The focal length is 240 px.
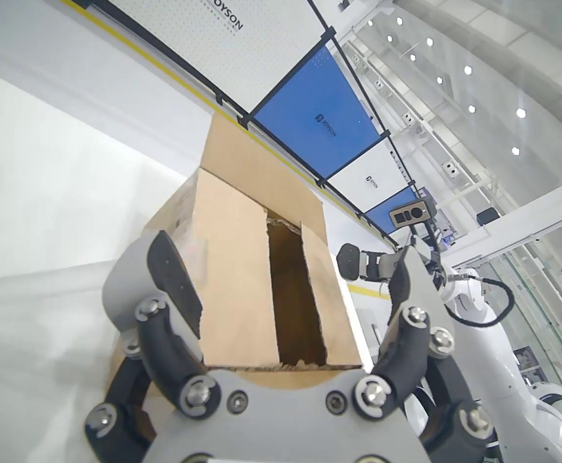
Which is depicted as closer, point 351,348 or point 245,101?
point 351,348

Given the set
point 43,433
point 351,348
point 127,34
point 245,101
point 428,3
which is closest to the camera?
point 43,433

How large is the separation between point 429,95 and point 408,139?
6.199ft

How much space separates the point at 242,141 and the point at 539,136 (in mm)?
9298

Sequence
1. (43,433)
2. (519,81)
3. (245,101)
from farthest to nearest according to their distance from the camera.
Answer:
(519,81) → (245,101) → (43,433)

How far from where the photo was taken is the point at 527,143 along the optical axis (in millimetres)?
6168

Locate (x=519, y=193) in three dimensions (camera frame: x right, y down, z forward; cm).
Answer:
(696.0, -113.2, 627.1)

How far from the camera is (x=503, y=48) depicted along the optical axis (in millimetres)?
5441

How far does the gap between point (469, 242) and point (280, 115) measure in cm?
623.9

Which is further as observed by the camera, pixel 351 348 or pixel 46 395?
pixel 351 348

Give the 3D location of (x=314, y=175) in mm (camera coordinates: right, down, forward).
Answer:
(480, -806, 3360)

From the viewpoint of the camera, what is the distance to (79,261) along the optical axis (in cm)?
29.3

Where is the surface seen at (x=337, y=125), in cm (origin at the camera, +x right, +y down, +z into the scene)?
(66.4, -124.4, 275.4)

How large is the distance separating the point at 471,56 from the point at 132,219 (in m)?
9.97

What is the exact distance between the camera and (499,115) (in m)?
6.56

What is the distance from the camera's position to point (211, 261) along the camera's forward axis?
23.9cm

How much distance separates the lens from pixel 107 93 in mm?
1293

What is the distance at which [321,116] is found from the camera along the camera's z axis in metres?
2.62

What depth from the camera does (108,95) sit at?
1.29 m

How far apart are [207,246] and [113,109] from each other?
149.8cm

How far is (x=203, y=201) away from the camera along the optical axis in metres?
0.27

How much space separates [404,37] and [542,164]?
5.95 metres

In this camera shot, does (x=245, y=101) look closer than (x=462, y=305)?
No
